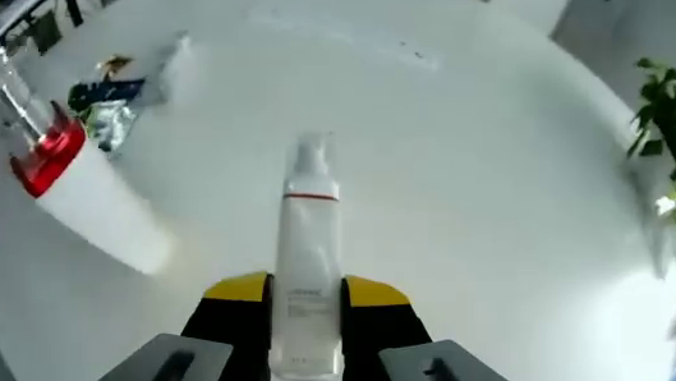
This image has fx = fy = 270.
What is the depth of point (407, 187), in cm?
21.6
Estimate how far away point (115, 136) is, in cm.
22.4
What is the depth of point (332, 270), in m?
0.105
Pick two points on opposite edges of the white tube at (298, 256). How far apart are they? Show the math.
Real size ≈ 2.6 cm
Edge pixels: (277, 256), (338, 256)
Apparent size = 338 − 277 = 61 px
